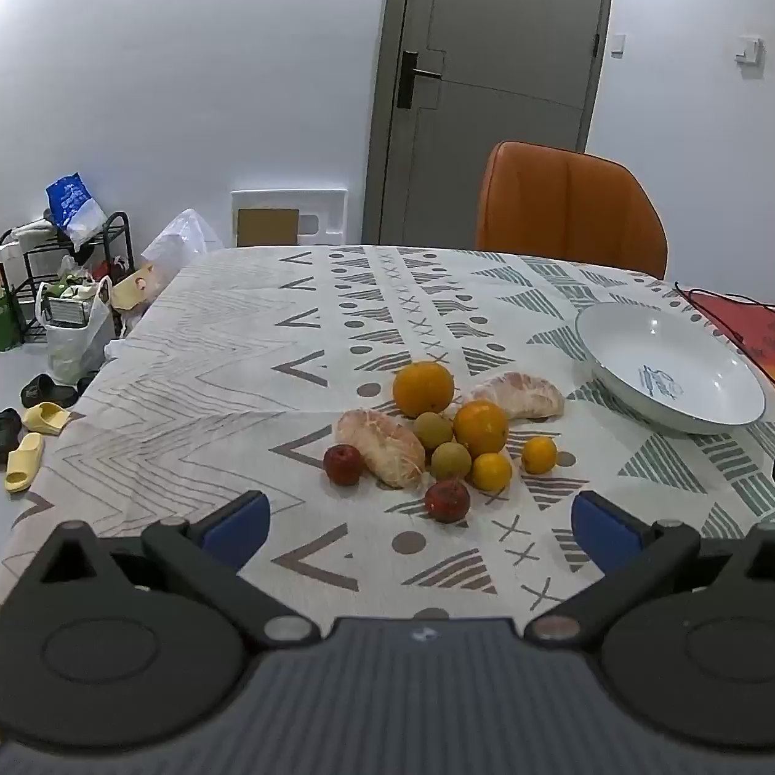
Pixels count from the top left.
**Is the red fruit located at (446,501) small enough across to fit a 4 centimeters opening?**
Yes

**How far does the camera sit from the white plate located at (658,362)?**
43.7 centimeters

**Pick the nearer of the rack located at (118,226) and the red fruit located at (446,501).**
The red fruit

